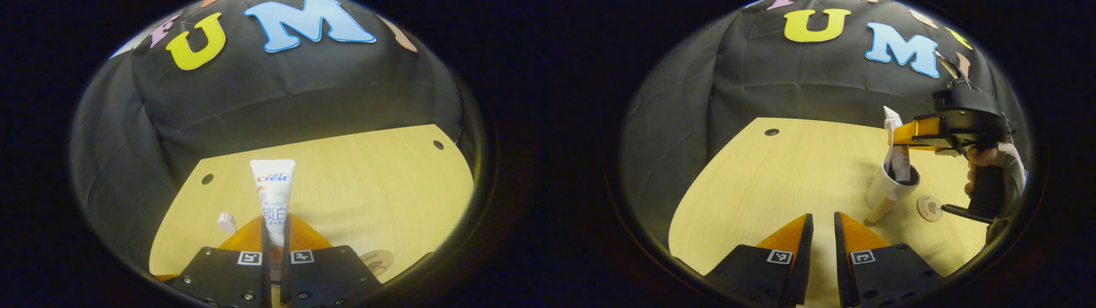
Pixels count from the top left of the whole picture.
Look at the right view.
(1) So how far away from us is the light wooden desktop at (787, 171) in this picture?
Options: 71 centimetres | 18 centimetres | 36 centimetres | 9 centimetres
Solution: 36 centimetres
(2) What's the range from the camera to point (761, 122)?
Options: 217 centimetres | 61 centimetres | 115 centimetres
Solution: 61 centimetres
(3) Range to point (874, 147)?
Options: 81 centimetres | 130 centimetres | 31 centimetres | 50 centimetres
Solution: 50 centimetres
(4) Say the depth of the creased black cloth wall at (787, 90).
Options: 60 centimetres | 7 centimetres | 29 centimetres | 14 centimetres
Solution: 60 centimetres
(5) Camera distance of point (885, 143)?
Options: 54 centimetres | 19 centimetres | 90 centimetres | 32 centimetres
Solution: 54 centimetres
